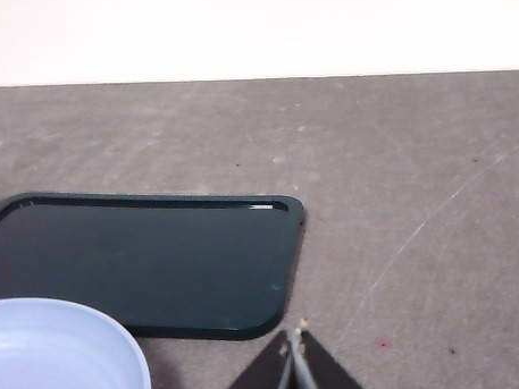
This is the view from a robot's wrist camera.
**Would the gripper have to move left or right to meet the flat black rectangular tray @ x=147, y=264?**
Left.

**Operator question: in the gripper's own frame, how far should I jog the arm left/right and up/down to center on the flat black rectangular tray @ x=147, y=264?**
10.4 cm left / 7.3 cm down.

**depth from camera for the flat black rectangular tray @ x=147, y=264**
36.3 cm.

